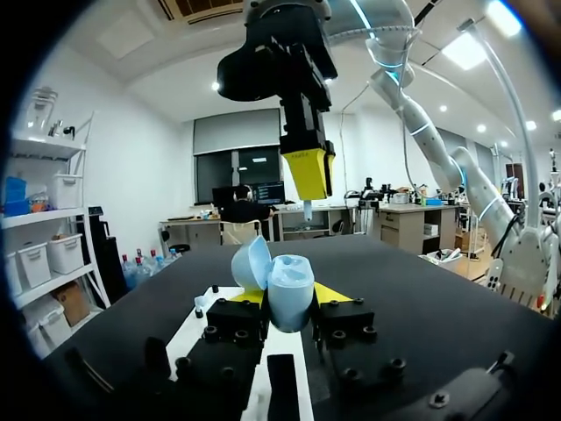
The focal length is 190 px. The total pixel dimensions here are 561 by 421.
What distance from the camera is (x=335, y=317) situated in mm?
70

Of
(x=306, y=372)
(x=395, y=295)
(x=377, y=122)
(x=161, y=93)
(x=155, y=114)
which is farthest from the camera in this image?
(x=377, y=122)

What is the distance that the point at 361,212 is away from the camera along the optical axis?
7.992 feet

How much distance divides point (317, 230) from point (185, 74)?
2.772 metres

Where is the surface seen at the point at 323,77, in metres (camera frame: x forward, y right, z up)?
(0.132, 0.031, 0.124)

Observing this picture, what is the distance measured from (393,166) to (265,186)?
85.19 inches

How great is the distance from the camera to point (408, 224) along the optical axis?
1563 mm

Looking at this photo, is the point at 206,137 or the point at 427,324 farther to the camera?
the point at 206,137

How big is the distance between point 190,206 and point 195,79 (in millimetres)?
2079

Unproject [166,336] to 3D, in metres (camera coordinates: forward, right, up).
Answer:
(0.161, -0.159, -0.159)

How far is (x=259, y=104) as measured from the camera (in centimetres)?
261.5

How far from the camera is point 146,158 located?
6.244 ft

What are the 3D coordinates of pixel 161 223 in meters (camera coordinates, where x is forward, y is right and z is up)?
(2.183, -1.820, -0.130)

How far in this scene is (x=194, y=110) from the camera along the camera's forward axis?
2.383m

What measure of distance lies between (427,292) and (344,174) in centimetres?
289.4

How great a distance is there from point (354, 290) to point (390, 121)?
11.232 feet

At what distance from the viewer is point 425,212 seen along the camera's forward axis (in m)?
1.823

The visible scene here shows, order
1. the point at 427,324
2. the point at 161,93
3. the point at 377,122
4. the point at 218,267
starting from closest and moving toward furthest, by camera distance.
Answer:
the point at 427,324, the point at 218,267, the point at 161,93, the point at 377,122

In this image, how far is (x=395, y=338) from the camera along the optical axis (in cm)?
15.1

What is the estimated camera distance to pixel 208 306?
9.58 inches

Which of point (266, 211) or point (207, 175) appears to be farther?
point (207, 175)

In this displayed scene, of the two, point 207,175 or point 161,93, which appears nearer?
point 161,93

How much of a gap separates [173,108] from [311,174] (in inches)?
125.10
